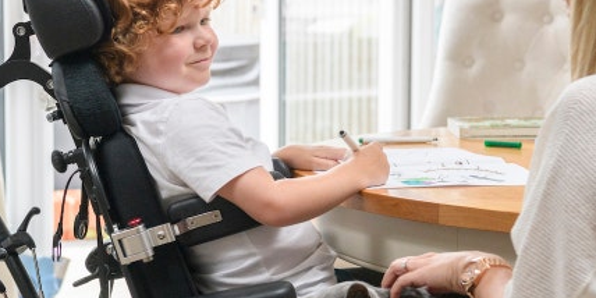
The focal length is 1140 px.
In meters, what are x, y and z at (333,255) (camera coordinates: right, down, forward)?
(0.06, 0.18, 1.88)

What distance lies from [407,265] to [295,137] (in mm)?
2389

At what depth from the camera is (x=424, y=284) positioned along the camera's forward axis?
4.60 feet

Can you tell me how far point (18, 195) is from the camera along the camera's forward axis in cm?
344

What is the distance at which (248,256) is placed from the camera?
5.75 feet

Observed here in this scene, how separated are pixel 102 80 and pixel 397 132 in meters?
0.99

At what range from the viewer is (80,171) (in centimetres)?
164

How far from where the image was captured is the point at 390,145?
91.3 inches

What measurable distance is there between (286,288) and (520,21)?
5.88 feet

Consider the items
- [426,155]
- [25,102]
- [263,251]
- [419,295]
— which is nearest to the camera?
[419,295]

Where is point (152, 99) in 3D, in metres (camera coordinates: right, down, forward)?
(-0.22, -0.08, 1.76)

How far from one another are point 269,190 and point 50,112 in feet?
1.13

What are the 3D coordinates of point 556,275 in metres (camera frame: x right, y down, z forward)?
(0.23, 0.11, 1.01)

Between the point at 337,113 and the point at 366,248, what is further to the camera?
the point at 337,113

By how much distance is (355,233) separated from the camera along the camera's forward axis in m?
1.88

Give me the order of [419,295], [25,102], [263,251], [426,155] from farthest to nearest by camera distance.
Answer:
1. [25,102]
2. [426,155]
3. [263,251]
4. [419,295]

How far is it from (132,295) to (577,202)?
833 mm

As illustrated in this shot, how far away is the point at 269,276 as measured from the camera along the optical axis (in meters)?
1.76

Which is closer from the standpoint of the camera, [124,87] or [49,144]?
[124,87]

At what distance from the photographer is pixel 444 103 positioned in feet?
10.2

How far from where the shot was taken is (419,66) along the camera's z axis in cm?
389

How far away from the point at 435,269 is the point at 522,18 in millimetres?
1909

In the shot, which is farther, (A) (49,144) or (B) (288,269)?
(A) (49,144)
